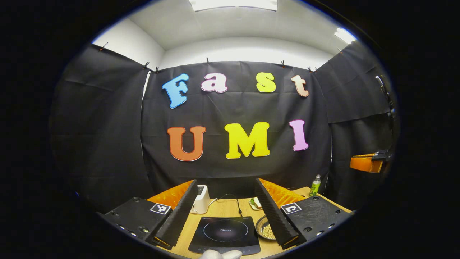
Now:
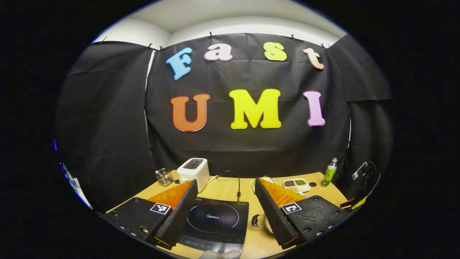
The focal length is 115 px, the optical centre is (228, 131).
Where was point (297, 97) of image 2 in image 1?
[283, 127]
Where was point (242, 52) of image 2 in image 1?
[236, 84]
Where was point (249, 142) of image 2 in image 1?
[243, 169]
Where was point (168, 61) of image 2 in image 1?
[164, 86]
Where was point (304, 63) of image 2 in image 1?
[291, 93]
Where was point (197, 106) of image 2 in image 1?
[194, 138]
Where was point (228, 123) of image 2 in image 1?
[223, 153]
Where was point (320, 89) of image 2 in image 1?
[304, 116]
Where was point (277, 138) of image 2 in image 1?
[267, 164]
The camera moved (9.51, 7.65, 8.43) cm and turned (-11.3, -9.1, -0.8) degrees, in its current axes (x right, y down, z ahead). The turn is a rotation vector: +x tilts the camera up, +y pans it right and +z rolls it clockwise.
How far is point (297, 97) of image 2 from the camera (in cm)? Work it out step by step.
Match in image 1: (283, 127)
Lens distortion: too large to triangulate
Depth ≈ 66.1 cm
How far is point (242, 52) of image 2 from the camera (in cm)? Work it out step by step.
Match in image 1: (236, 84)
Lens distortion: too large to triangulate
Depth ≈ 66.3 cm
